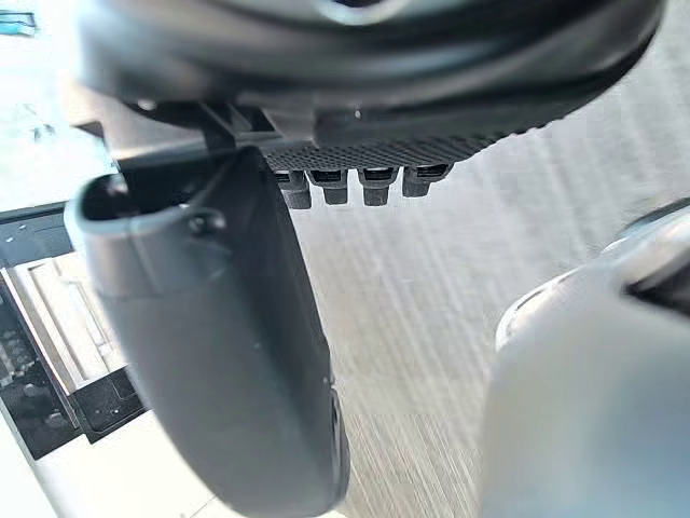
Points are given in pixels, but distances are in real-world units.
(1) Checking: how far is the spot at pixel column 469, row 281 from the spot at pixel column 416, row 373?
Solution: 34.3 cm
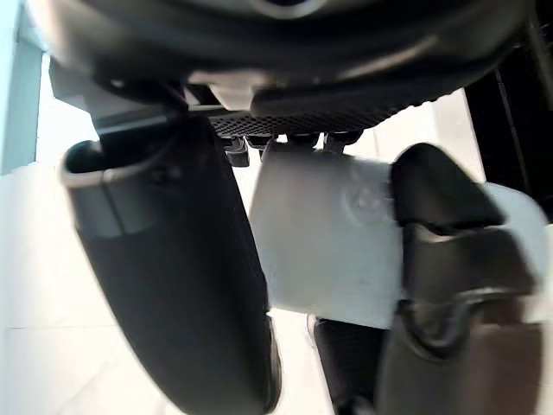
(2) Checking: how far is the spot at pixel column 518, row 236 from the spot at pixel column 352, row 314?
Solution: 6.7 cm
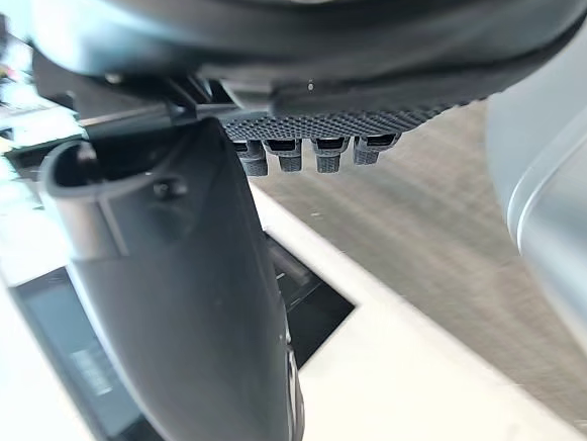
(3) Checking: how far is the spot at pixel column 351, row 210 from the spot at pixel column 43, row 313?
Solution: 78.1 cm
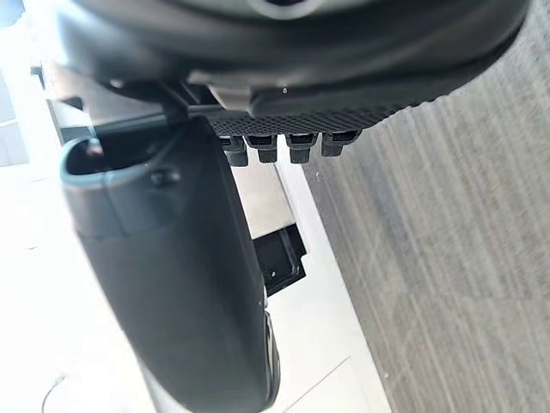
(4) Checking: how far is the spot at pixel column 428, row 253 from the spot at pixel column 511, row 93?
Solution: 44.3 cm
